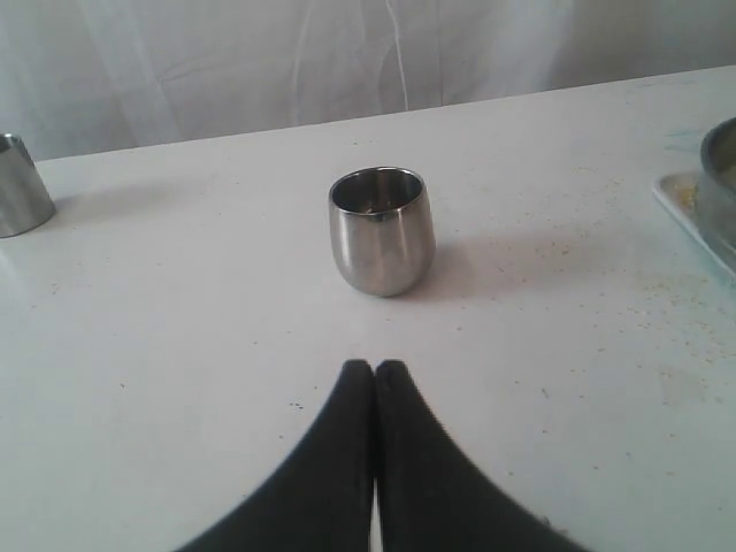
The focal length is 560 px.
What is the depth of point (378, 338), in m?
0.36
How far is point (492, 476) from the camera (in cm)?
27.4
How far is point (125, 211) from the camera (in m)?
0.57
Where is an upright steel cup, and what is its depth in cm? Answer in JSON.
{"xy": [382, 230], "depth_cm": 36.1}
